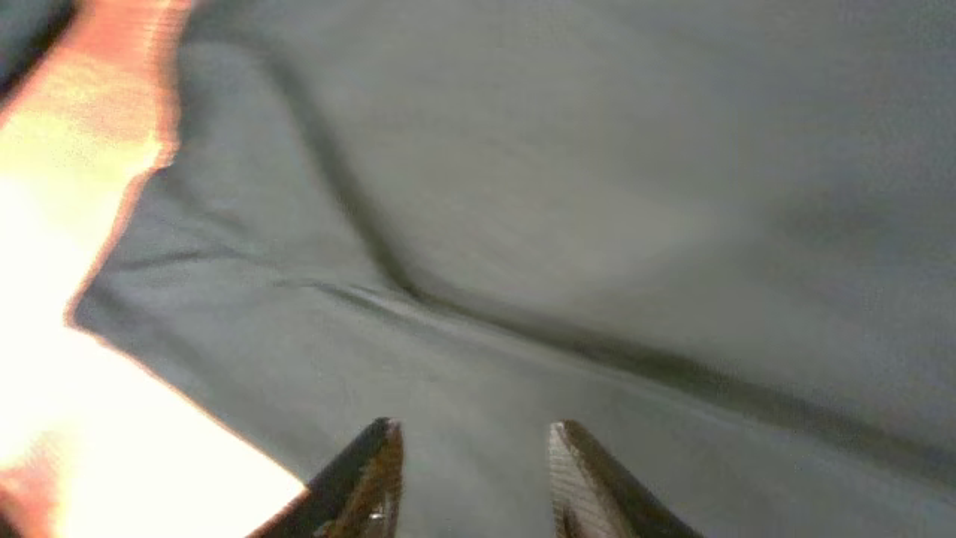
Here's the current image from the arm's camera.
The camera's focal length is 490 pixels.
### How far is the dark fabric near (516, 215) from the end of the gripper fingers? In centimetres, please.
14.6

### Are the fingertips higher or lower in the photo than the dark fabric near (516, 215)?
lower

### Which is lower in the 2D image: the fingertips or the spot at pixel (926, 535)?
the spot at pixel (926, 535)

